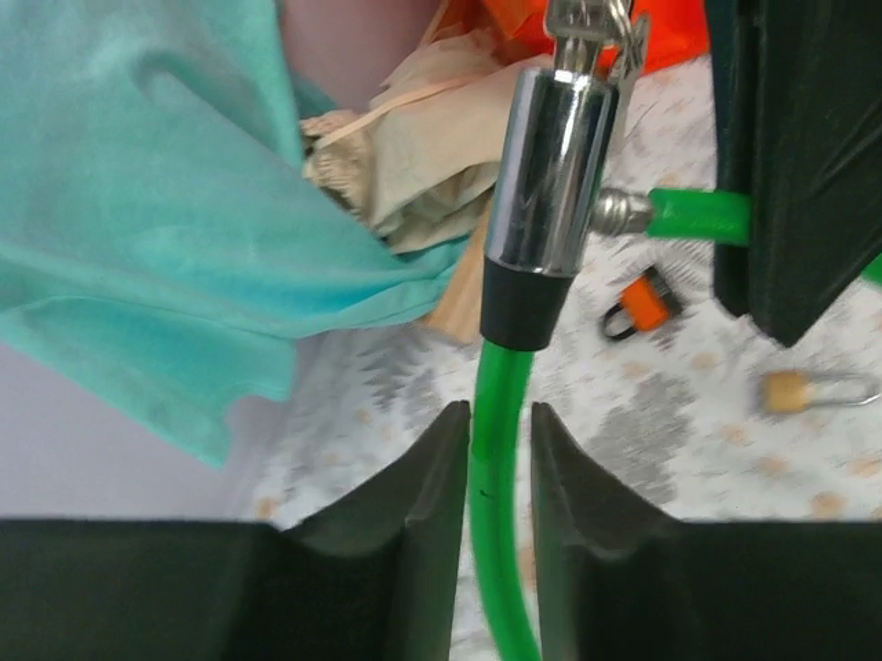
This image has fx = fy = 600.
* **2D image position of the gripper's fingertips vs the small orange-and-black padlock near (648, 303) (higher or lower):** lower
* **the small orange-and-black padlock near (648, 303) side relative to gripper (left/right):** right
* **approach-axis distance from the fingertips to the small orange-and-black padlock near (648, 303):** 254 mm
